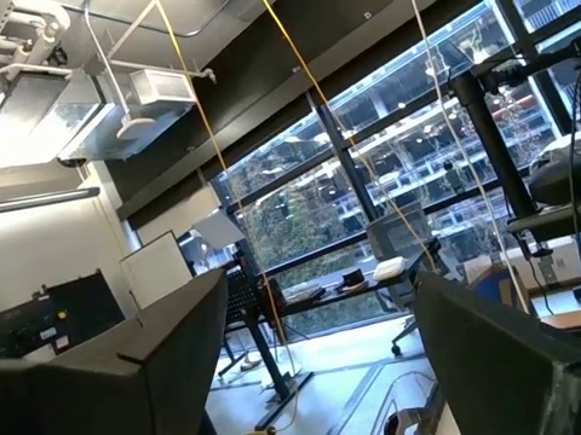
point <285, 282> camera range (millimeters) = 3655
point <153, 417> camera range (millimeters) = 61
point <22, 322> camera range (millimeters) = 2742
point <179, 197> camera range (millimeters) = 3968
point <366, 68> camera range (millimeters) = 3026
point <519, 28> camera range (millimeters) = 2538
